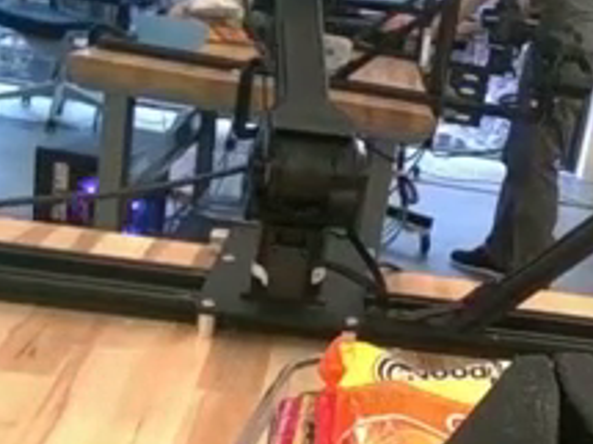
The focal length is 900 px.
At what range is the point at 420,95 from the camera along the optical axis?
2007mm

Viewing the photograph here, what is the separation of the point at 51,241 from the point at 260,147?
24.2cm

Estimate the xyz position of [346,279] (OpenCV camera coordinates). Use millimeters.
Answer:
(43, 48, 744)

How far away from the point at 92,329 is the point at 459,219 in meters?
2.96

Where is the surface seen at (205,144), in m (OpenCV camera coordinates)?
(-0.284, -0.255, 3.090)

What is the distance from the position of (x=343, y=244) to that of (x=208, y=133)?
7.775 feet

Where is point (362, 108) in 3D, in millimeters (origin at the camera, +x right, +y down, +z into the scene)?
(142, -234, 1866)

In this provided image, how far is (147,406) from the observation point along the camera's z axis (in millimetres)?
585

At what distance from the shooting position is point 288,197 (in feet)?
2.22

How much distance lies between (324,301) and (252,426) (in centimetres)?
17.4

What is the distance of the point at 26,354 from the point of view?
638mm

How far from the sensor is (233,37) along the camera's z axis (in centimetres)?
220.5

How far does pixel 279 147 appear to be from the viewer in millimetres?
669

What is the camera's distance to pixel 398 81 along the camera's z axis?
6.895ft

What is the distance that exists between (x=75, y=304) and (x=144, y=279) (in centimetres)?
5.8

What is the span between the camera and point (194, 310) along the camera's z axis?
0.71 meters

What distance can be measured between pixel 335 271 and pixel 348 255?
34 mm

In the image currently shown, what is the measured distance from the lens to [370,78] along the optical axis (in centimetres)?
209.0
